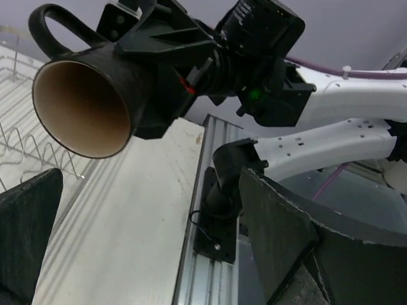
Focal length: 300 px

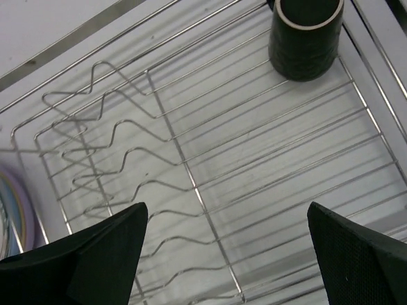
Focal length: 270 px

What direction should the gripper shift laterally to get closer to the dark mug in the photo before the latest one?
left
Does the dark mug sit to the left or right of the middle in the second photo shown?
right
